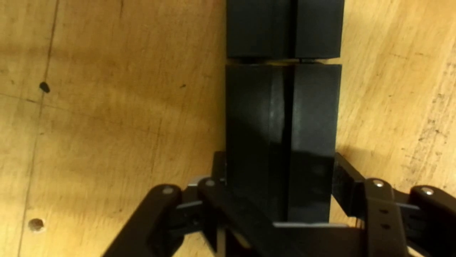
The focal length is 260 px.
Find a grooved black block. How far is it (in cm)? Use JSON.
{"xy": [278, 29], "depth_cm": 14.4}
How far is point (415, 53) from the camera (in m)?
0.16
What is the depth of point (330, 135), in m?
0.14
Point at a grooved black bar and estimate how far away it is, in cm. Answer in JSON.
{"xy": [317, 77], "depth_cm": 13.9}
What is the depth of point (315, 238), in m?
0.09
